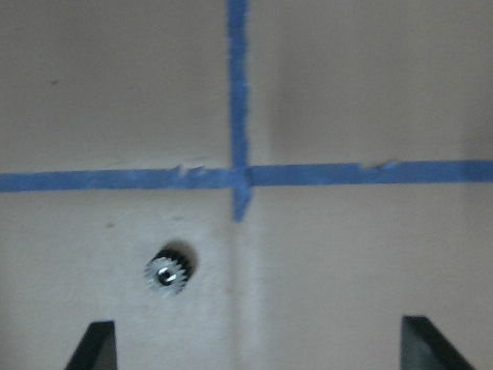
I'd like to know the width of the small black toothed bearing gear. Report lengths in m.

0.023

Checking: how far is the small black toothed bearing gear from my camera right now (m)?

0.272

